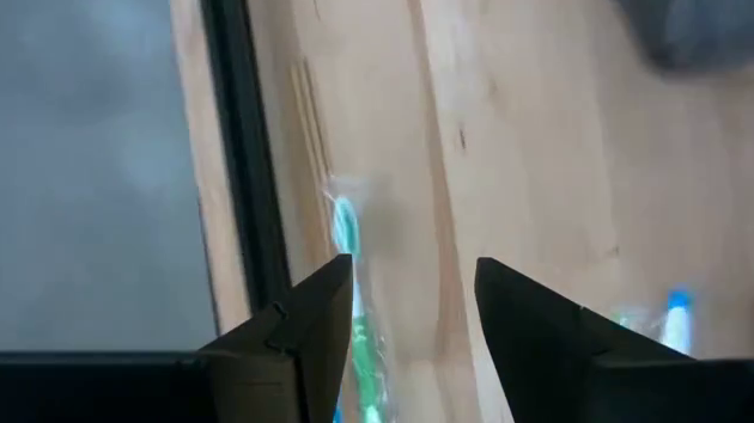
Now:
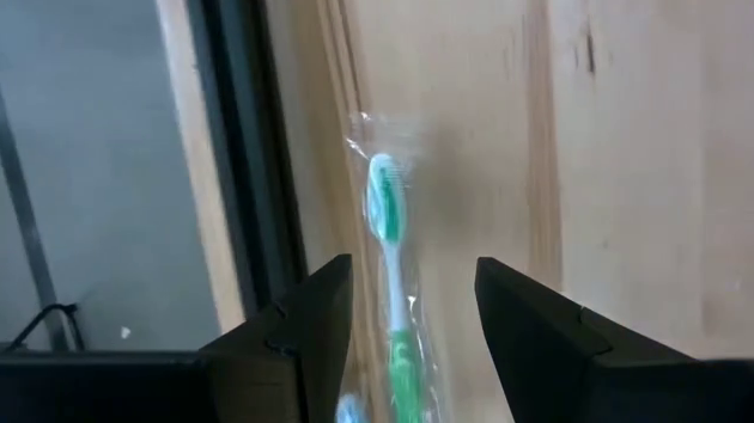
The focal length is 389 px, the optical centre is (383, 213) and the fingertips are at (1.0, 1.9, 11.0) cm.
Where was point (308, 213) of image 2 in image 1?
[291, 236]
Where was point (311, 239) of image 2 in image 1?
[294, 254]
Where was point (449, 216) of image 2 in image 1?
[387, 236]
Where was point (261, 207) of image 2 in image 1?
[261, 232]
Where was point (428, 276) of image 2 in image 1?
[375, 277]
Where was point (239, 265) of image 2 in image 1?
[245, 268]
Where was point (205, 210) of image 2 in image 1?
[215, 240]
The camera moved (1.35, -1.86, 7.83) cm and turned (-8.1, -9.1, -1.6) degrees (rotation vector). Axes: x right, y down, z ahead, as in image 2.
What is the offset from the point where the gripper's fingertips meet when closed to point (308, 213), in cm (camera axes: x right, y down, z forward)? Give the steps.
Same point in image 1: (291, 236)
Lens distortion: small
Corrected for the turn = (291, 236) rotated by (8.1, 9.1, 1.6) degrees = (355, 179)
Shift in x = 355 - 308 = 47 px
Pixels from centre = 355 - 383 = -28 px
Depth = (focal length * move right - pixels from centre * move ahead) / shift = (389 * 1.35 - (-28) * 7.83) / 47 = (525.15 - (-219.24)) / 47 = 744.39 / 47 = 15.8 cm
Right of the camera = (x - centre x) * depth / focal length = (308 - 383) * 15.8 / 389 = -3.0 cm
Down from the camera = (y - centre y) * depth / focal length = (213 - 213) * 15.8 / 389 = 0.0 cm
Offset = (right, down, depth) - fingertips = (-3.0, 0.0, 15.8) - (1.0, 1.9, 11.0) = (-4.0, -1.9, 4.8) cm
Between the fingers? no
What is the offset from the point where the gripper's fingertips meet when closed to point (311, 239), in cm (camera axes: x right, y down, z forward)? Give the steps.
Same point in image 1: (294, 254)
Lens distortion: small
Corrected for the turn = (294, 254) rotated by (8.1, 9.1, 1.6) degrees = (357, 197)
Shift in x = 357 - 311 = 46 px
Pixels from centre = 357 - 383 = -26 px
Depth = (focal length * move right - pixels from centre * move ahead) / shift = (389 * 1.35 - (-26) * 7.83) / 46 = (525.15 - (-203.58)) / 46 = 728.73 / 46 = 15.8 cm
Right of the camera = (x - centre x) * depth / focal length = (311 - 383) * 15.8 / 389 = -2.9 cm
Down from the camera = (y - centre y) * depth / focal length = (239 - 213) * 15.8 / 389 = 1.1 cm
Offset = (right, down, depth) - fingertips = (-2.9, 1.1, 15.8) - (1.0, 1.9, 11.0) = (-3.9, -0.8, 4.8) cm
Between the fingers? no
